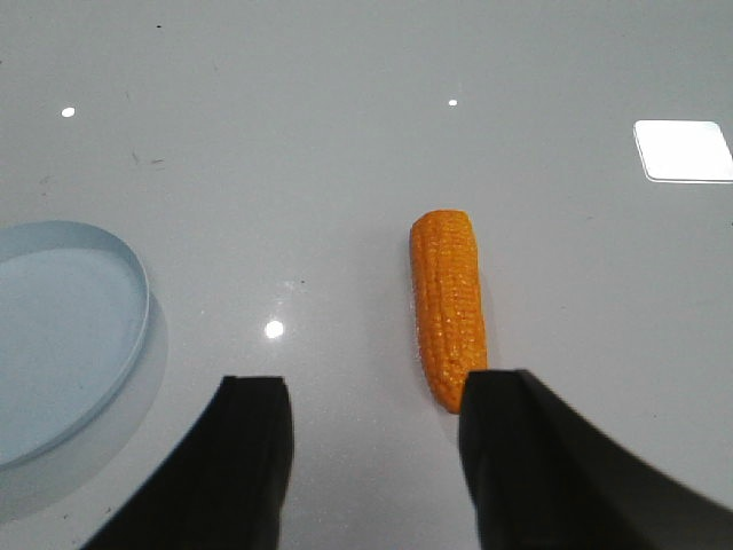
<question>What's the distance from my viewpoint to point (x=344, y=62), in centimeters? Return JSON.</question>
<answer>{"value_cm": 54.9}</answer>
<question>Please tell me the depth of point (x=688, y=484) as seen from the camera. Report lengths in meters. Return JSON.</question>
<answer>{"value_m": 0.302}</answer>
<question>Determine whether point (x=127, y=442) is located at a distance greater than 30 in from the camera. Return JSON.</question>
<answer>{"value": false}</answer>
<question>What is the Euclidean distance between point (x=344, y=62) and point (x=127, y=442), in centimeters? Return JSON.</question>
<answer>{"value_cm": 38.9}</answer>
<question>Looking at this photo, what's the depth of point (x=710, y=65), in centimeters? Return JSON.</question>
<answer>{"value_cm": 51.8}</answer>
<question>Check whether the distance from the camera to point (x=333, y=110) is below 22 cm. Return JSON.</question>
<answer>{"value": false}</answer>
